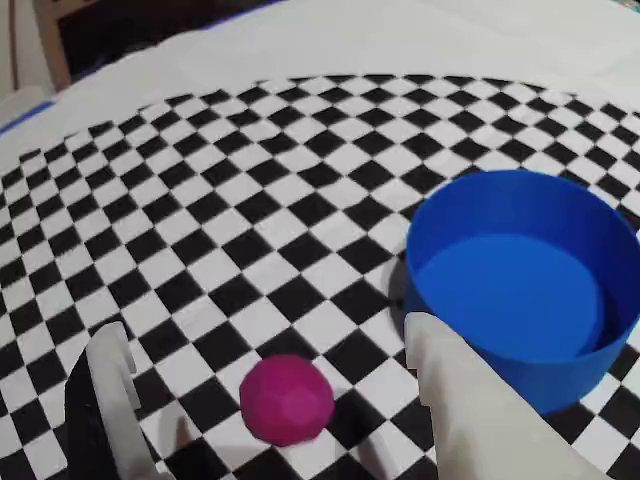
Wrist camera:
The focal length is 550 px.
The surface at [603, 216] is 3.5 cm above the table.
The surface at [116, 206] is 0.0 cm above the table.
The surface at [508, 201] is 2.3 cm above the table.
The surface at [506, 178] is 3.7 cm above the table.
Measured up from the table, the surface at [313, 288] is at 0.0 cm.
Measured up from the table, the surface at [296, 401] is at 2.8 cm.
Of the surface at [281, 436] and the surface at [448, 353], the surface at [448, 353] is higher.
